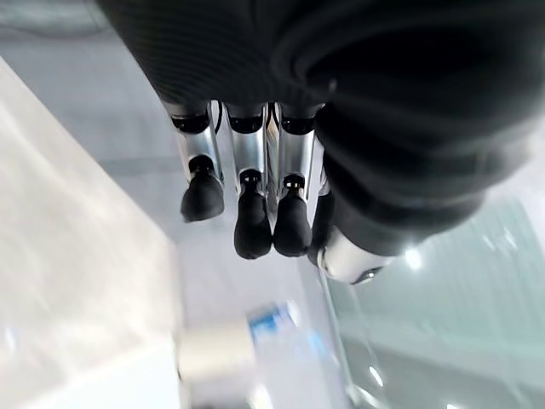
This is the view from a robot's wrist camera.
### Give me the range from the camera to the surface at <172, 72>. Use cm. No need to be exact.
The surface at <172, 72> sits about 7 cm away.

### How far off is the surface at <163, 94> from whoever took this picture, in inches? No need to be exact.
Close to 3 in.

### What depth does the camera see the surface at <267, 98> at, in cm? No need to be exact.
It's about 7 cm away.

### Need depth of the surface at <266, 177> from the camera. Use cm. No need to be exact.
I'd say 14 cm.

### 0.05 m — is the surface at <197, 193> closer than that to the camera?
no

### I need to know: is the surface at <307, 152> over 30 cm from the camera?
no

